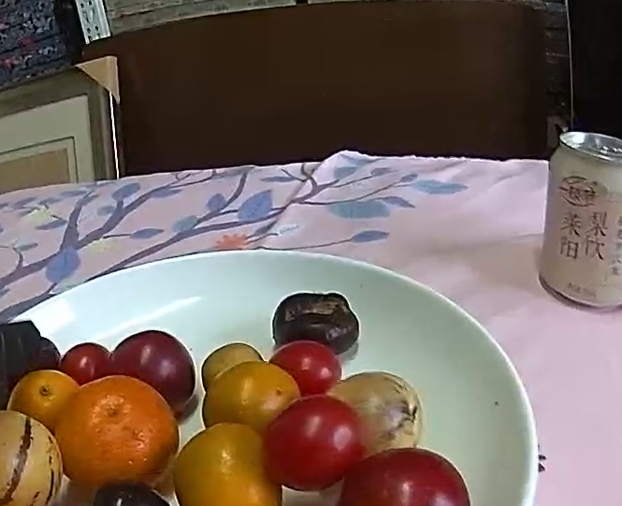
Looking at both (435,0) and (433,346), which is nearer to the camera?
(433,346)

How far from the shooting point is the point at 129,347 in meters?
0.227

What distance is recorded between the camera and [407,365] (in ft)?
0.813

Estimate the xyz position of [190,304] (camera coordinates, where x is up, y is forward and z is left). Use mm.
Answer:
(-27, 301, 64)

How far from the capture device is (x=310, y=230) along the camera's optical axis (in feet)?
1.342

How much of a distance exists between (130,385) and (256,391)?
1.79 inches

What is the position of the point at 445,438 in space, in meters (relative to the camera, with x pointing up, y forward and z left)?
(-0.068, 0.208, -0.053)

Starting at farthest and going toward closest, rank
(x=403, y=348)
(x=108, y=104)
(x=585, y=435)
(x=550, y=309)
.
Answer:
(x=108, y=104), (x=550, y=309), (x=403, y=348), (x=585, y=435)

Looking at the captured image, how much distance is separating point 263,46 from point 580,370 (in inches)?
36.38

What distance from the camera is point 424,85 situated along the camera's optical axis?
1.013 m

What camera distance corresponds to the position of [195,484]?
166 millimetres

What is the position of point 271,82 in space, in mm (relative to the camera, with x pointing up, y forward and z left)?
(324, 1059, 62)

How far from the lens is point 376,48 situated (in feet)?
3.303

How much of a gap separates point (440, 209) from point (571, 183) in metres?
0.143

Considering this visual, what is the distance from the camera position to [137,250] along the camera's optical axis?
40.6 centimetres

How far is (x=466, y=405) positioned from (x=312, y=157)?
0.908m

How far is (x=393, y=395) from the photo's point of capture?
0.188 meters

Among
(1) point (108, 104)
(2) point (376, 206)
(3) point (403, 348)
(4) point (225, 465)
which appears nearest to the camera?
(4) point (225, 465)

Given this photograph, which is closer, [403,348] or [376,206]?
[403,348]

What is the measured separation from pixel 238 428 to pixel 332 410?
3.5 cm

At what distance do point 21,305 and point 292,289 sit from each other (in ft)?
0.607

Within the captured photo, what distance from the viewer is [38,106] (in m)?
1.100

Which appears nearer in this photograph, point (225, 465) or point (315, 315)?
point (225, 465)
